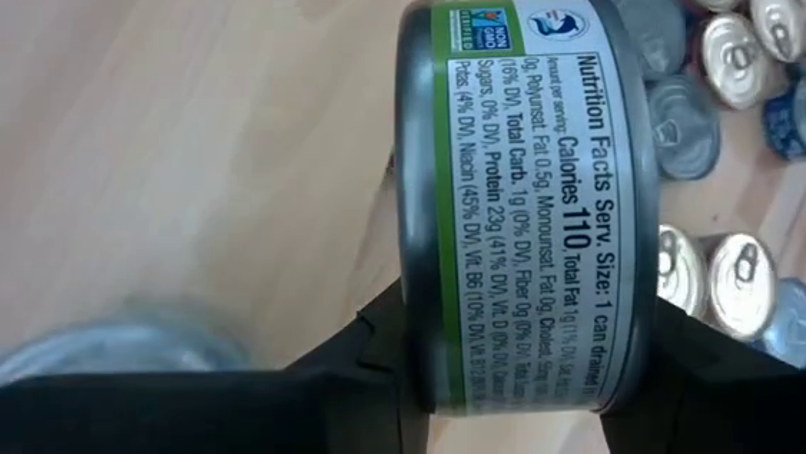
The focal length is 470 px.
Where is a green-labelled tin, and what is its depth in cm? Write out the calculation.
Pixel: (521, 196)
Endpoints: (399, 207), (658, 195)
Span in the image = √((658 − 399)² + (207 − 195)²) = 259 px
True span ≈ 3.7 cm
Depth = focal length × true span ÷ span in the image = 470 × 3.7 ÷ 259 = 6.7 cm
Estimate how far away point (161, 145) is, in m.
0.203
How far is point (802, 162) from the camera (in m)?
0.481
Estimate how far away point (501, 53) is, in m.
0.073
